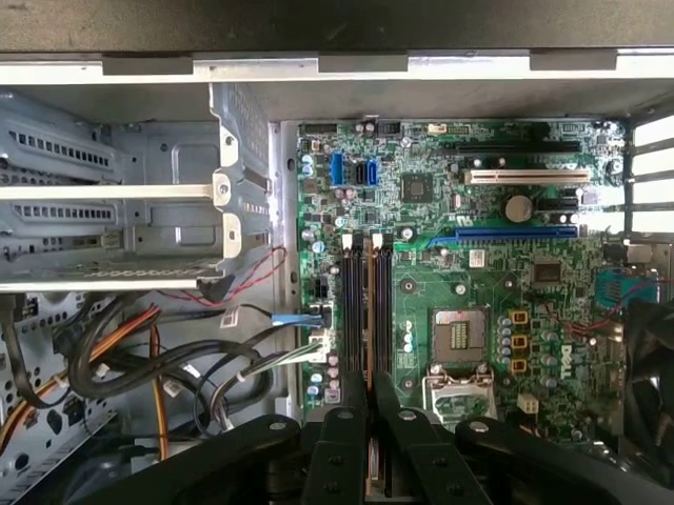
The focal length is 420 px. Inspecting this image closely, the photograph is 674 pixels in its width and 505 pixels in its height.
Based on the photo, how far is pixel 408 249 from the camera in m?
0.30

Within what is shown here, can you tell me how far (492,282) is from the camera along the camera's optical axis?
0.31 m

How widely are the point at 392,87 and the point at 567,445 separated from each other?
0.30 metres

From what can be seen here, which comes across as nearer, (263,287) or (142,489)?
(142,489)

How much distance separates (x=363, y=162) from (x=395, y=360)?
148 mm

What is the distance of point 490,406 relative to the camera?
0.31 metres

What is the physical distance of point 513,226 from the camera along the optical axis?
306 millimetres

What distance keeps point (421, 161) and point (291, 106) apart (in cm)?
10.1

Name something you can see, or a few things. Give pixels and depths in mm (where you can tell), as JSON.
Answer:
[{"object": "empty processor socket", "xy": [460, 335], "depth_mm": 311}, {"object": "green motherboard", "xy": [474, 274], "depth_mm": 309}, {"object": "metal drive cage", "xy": [127, 189], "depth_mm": 164}, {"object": "ram", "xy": [368, 317]}]

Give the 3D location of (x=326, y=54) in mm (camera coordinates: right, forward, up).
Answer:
(-4, 146, 72)

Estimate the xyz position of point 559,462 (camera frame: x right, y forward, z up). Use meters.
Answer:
(0.049, 0.090, -0.045)

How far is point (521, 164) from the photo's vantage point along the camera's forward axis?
0.30 m

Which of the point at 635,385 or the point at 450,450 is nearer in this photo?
the point at 450,450

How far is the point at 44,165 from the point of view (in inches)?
8.86

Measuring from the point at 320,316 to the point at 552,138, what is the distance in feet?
0.69

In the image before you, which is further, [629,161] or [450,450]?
[629,161]

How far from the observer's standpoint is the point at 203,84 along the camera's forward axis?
15.3cm

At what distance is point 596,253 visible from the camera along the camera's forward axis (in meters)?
0.31
